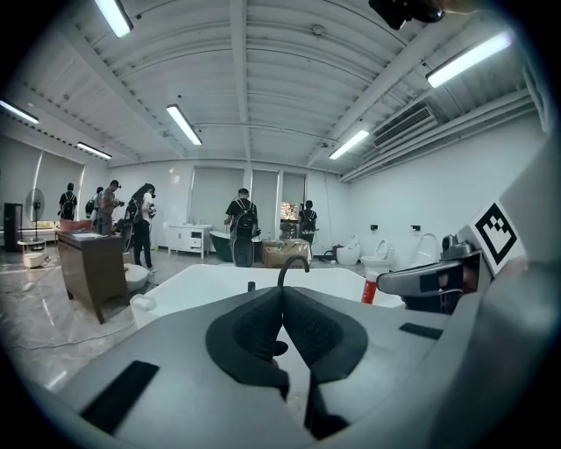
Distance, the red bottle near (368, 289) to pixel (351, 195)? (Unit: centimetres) About 621.0 centimetres, straight-line.
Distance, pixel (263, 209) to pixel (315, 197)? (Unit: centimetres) About 235.8 centimetres, straight-line.
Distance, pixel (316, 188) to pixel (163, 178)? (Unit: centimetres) About 701.6 centimetres, straight-line.
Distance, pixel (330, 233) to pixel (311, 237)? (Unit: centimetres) About 167.9 centimetres, straight-line.
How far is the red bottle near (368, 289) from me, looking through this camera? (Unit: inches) That's 29.1 inches.
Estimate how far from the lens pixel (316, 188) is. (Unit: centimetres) Roughly 585.3 centimetres.
